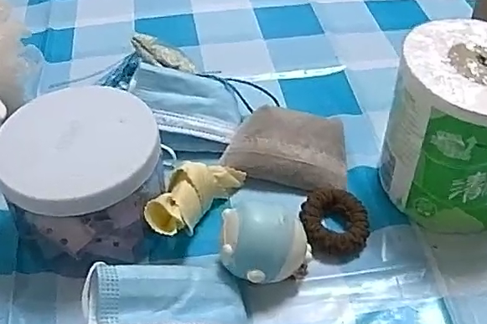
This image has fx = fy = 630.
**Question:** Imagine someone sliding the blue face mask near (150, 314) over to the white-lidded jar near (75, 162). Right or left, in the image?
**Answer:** left

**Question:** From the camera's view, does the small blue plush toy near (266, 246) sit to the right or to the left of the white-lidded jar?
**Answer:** right

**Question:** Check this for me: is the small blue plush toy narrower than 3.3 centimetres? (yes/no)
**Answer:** no

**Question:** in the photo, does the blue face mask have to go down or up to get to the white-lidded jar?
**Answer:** up

